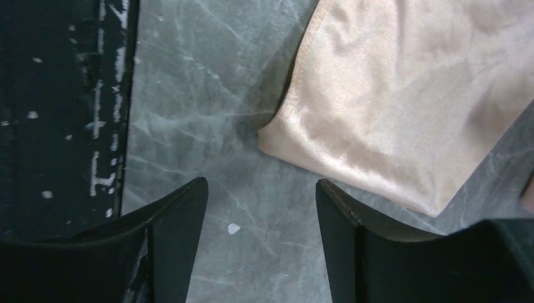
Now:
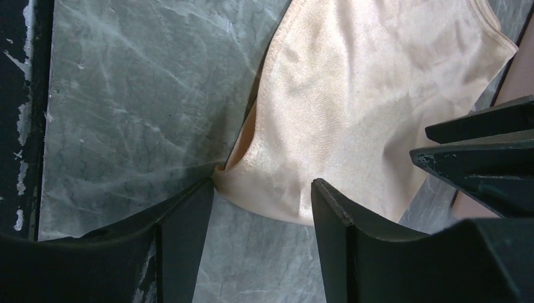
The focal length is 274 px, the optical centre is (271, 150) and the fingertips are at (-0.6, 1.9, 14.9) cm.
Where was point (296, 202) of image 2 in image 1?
[339, 159]
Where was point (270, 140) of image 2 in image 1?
[310, 99]
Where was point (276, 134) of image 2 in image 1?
[319, 92]
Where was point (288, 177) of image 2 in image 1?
[331, 137]
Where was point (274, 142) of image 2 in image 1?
[316, 101]
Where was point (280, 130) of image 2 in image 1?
[324, 88]
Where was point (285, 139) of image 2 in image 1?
[329, 97]
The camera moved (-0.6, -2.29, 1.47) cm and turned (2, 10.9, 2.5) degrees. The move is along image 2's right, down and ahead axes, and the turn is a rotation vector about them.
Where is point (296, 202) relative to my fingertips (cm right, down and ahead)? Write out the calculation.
Same point in image 1: (339, 159)
Lens distortion: small
Without the rotation = (339, 159) rotated by (-2, -10.9, -2.5) degrees = (286, 166)
Disparity in y = 166 - 202 = -36 px
Pixels from centre = 166 - 150 = 16 px
Depth = (focal length · move down - pixels from centre · move ahead) / disparity = (274 · (-2.29) - 16 · 1.47) / (-36) = (-627.46 - 23.52) / (-36) = -650.98 / (-36) = 18.1 cm
Right of the camera = (x - centre x) · depth / focal length = (296 - 271) · 18.1 / 274 = 1.7 cm
Down from the camera = (y - centre y) · depth / focal length = (202 - 150) · 18.1 / 274 = 3.4 cm
Offset = (right, down, depth) - fingertips = (1.7, 3.4, 18.1) - (-0.6, 1.9, 14.9) = (2.3, 1.5, 3.2) cm
Would closing now pinch that exact spot? no
